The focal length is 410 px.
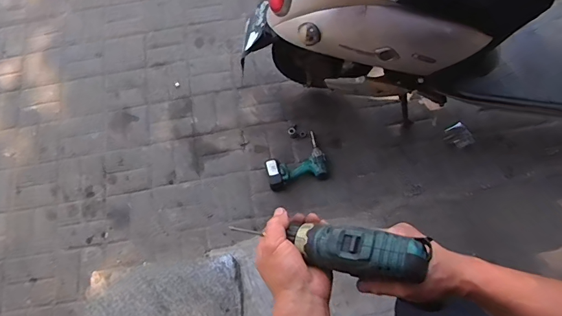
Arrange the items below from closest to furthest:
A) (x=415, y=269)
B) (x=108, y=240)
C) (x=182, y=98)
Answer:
(x=415, y=269)
(x=108, y=240)
(x=182, y=98)

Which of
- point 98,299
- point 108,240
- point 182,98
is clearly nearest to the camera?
point 98,299

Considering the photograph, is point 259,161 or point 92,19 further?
point 92,19

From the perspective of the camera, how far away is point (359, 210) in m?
1.500

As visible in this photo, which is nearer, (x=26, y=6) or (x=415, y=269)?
(x=415, y=269)

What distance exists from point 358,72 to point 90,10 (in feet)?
4.432

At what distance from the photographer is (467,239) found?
1.452 meters

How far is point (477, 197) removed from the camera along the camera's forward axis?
144.9cm

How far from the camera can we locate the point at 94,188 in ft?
5.425

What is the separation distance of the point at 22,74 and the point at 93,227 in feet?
2.749

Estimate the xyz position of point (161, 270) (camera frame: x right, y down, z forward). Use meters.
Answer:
(-0.415, 0.392, 1.435)

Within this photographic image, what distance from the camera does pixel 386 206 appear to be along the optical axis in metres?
1.531

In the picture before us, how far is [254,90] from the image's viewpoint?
1770 mm

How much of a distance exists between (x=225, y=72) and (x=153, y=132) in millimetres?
413

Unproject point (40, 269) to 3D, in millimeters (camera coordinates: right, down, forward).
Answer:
(-896, 414, 1539)

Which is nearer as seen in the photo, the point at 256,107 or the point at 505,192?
the point at 505,192

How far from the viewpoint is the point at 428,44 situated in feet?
3.772

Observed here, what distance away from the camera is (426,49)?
116.2 centimetres

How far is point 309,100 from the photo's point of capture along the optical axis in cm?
170.6

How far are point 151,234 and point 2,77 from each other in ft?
3.429

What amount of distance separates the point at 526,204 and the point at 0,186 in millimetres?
1992

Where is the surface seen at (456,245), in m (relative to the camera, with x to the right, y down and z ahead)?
(0.617, 0.307, 1.457)

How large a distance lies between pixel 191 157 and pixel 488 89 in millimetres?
1115
